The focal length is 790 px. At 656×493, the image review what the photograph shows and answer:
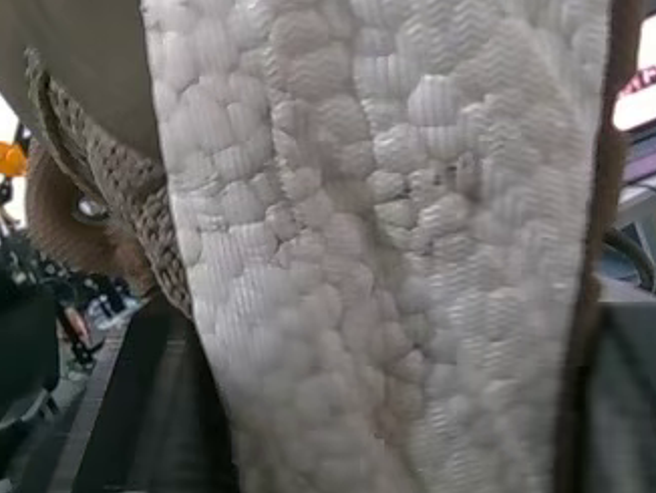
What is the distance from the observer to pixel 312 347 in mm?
74

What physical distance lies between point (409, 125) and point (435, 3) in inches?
0.40

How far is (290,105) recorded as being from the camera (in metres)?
0.07

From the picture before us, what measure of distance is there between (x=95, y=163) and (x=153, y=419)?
3.0 cm

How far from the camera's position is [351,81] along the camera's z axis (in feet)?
0.22

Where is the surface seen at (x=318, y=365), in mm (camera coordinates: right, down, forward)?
(-1, 11, 74)

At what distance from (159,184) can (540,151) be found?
3.8 cm

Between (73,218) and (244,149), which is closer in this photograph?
(244,149)

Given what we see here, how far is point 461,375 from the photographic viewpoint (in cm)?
7.5

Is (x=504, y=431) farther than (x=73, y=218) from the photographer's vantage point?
No

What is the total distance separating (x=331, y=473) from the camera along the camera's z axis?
78 millimetres

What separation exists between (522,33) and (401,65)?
0.01m

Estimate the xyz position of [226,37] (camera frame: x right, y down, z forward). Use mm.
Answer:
(-9, -18, 68)

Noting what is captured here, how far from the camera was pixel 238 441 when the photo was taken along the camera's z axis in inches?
3.12

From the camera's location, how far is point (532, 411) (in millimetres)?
76

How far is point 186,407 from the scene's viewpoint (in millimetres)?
71

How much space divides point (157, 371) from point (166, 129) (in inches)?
0.90

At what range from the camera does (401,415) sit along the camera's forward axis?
3.04 inches

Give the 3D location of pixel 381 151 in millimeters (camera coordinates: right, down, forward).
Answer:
(5, -8, 69)
